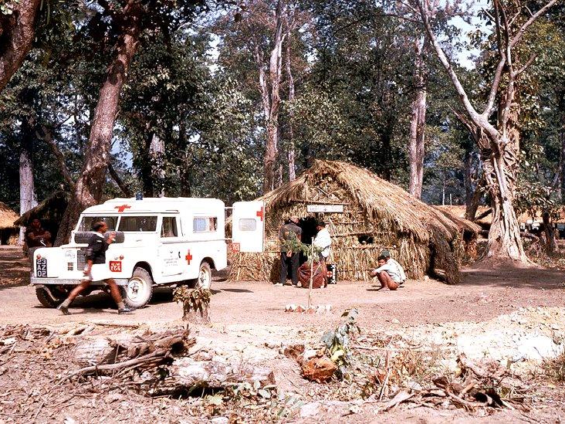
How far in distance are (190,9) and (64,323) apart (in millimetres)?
12706

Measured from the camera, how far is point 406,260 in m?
19.0

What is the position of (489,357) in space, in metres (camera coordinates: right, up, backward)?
(2.64, -1.86, -9.07)

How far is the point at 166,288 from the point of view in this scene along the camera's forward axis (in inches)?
663

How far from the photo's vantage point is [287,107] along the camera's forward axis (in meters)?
31.6

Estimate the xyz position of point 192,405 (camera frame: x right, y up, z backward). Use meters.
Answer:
(-0.89, -1.92, -7.15)

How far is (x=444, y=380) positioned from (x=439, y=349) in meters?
1.38

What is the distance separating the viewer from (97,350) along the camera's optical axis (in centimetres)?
770

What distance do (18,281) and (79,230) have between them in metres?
6.49

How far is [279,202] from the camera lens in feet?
62.9

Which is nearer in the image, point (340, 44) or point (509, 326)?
point (509, 326)

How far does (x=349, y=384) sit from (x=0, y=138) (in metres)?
41.5

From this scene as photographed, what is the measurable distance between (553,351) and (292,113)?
23461 mm

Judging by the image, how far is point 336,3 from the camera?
30.5 metres

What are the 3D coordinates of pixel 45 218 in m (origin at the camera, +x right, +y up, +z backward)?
(-10.40, -0.30, -31.95)

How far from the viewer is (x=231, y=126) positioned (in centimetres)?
2396

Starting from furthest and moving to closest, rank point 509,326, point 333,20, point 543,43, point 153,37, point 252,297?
1. point 333,20
2. point 543,43
3. point 153,37
4. point 252,297
5. point 509,326

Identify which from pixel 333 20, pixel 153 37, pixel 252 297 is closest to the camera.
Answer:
pixel 252 297

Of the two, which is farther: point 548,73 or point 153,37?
point 548,73

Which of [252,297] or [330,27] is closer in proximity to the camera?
[252,297]

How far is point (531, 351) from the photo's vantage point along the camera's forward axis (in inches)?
369

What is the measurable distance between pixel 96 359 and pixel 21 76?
20830 millimetres

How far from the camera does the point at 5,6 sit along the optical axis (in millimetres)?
12119
